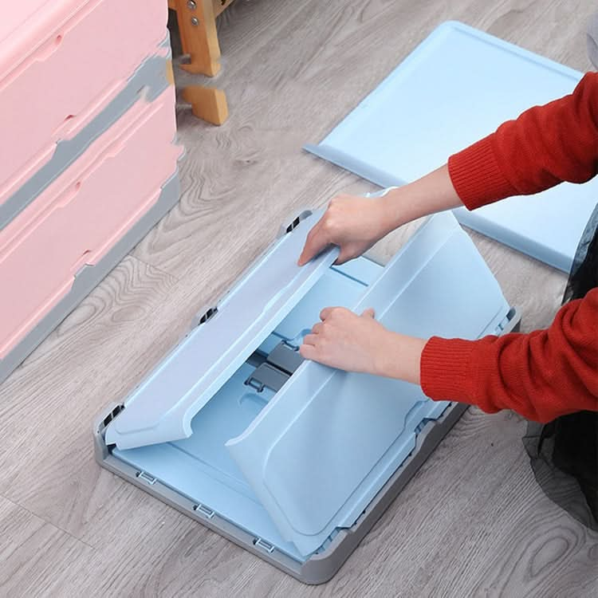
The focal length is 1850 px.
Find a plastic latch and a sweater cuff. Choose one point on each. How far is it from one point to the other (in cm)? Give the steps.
Plastic latch: pixel (267, 378), depth ≈ 243.4 cm
Sweater cuff: pixel (478, 175), depth ≈ 225.2 cm
Offset in the image plane ≈ 36.4 cm
Depth offset = 243.4 - 225.2 = 18.2 cm
Total distance = sqrt(offset in the image plane^2 + depth offset^2) = sqrt(36.4^2 + 18.2^2) = 40.7 cm
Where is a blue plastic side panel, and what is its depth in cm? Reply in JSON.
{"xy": [360, 409], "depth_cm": 232.9}
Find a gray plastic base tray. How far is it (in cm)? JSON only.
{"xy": [262, 548], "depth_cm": 235.7}
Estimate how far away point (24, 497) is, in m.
2.456
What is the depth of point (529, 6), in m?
3.188
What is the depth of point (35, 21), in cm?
229.0
